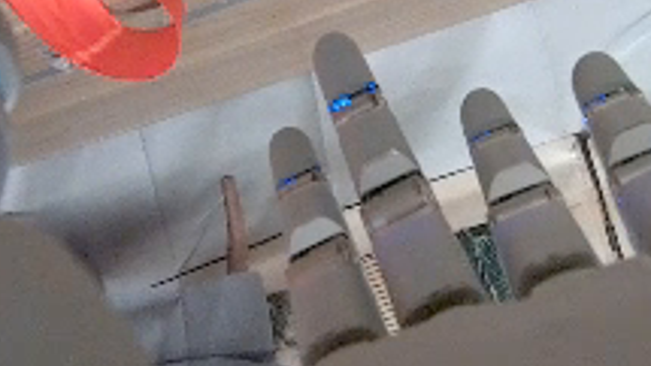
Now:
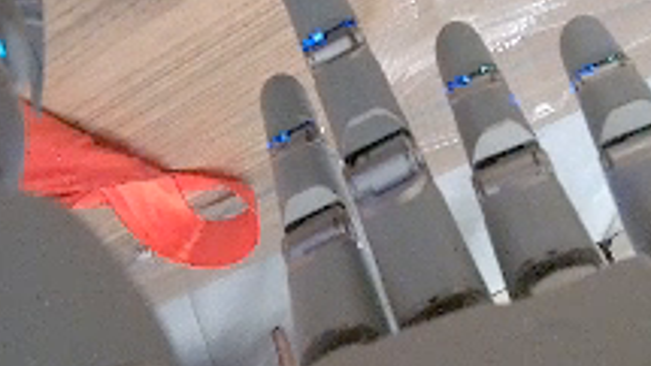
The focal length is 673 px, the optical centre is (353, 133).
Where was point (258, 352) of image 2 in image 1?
[206, 200]
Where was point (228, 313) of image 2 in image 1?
[179, 153]
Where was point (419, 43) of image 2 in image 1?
out of view
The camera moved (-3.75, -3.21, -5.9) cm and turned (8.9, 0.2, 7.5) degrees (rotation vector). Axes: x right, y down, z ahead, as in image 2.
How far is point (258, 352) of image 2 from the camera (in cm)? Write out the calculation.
Same point in image 1: (206, 200)
Lens distortion: small, but non-square pixels can throw off triangulation
Estimated depth ≈ 80.1 cm
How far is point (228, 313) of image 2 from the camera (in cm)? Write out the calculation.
Same point in image 1: (179, 153)
Lens distortion: small, but non-square pixels can throw off triangulation
Estimated depth ≈ 81.3 cm
